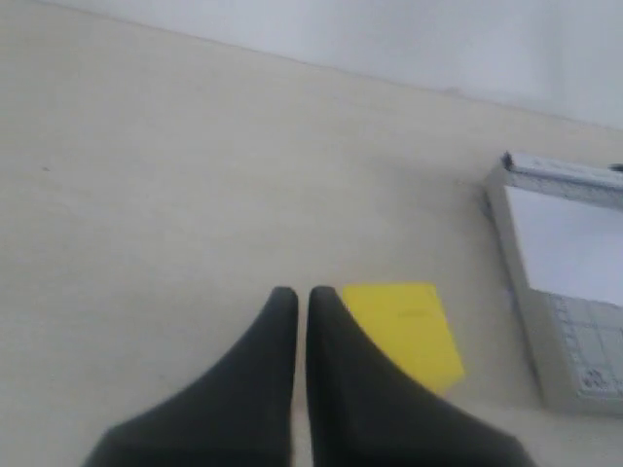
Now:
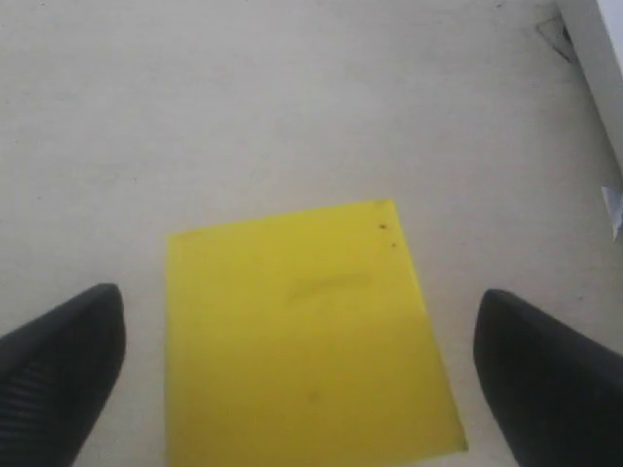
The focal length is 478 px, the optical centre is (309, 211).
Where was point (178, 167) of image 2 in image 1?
[289, 248]
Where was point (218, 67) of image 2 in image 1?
[303, 191]
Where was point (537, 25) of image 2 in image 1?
[475, 198]
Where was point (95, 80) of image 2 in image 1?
[231, 187]
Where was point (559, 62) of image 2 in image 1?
[484, 219]
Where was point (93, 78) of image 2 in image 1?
[229, 185]
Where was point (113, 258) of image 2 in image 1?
[260, 295]
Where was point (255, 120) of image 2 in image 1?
[328, 226]
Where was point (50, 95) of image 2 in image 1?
[204, 192]
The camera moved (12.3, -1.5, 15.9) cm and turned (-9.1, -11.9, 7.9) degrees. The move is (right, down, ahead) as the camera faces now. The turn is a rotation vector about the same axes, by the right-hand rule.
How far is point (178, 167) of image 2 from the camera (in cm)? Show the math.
Same point in image 1: (289, 248)
Lens distortion: small
Without the rotation = (289, 248) rotated by (9.1, 11.9, -7.9) degrees = (389, 167)
Parallax in x = 389 − 178 = 211 px
Pixels from centre = 389 − 309 = 80 px
Depth = (focal length × move right − pixels from centre × move ahead) / parallax = (478 × 12.3 − 80 × 15.9) / 211 = (5879.4 − 1272) / 211 = 4607.4 / 211 = 21.8 cm
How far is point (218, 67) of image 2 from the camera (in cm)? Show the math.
Same point in image 1: (303, 191)
Lens distortion: small
Without the rotation = (303, 191) rotated by (9.1, 11.9, -7.9) degrees = (396, 107)
Parallax in x = 396 − 218 = 178 px
Pixels from centre = 396 − 309 = 87 px
Depth = (focal length × move right − pixels from centre × move ahead) / parallax = (478 × 12.3 − 87 × 15.9) / 178 = (5879.4 − 1383.3) / 178 = 4496.1 / 178 = 25.3 cm
